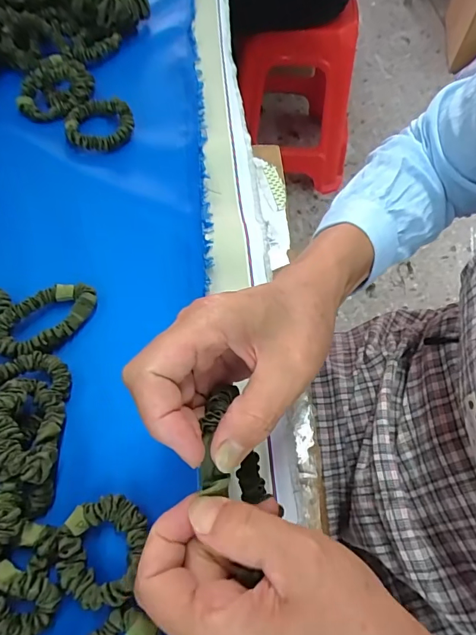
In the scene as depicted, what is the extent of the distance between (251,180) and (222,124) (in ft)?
0.258

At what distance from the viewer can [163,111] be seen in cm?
44.7

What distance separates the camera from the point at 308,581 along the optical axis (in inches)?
6.80

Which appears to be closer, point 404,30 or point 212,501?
point 212,501

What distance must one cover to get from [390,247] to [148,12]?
0.465 metres

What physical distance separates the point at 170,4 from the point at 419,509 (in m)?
0.669

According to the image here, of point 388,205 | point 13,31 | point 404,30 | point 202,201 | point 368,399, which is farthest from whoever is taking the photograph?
point 404,30

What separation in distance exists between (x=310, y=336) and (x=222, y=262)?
15.9cm

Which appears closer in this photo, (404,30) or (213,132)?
(213,132)

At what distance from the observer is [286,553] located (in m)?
0.177

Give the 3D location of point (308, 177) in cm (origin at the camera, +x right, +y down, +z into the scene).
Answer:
(22.3, -44.2, 133.4)

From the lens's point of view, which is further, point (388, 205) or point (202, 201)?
point (202, 201)

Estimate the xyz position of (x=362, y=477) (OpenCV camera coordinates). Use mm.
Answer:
(110, 142, 376)

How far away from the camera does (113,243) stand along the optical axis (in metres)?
0.425

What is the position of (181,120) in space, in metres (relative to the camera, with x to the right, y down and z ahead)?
(-0.059, -0.206, 0.443)

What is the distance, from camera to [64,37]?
496 millimetres

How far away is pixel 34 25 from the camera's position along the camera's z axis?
472mm

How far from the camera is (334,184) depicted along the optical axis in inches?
54.51

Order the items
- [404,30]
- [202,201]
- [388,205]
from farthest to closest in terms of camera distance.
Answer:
[404,30], [202,201], [388,205]

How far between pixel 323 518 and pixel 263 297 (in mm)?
160

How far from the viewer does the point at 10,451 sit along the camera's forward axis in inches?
9.63

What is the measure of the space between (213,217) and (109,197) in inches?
4.48

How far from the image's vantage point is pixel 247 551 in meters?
0.181
